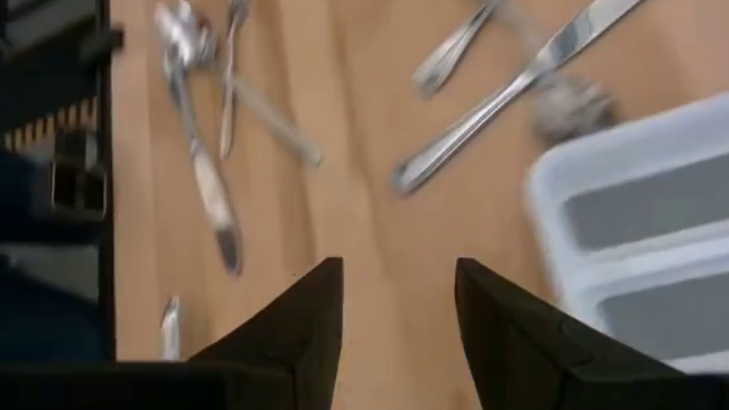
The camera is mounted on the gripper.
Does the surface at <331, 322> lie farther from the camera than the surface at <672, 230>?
no
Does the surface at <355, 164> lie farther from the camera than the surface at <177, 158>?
no
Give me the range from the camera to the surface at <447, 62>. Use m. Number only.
0.280
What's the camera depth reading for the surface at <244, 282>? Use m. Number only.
0.305
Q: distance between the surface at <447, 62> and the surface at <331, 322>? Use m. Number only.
0.236
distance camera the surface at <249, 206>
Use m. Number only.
0.316
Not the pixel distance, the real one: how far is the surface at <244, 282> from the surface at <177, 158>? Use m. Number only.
0.125
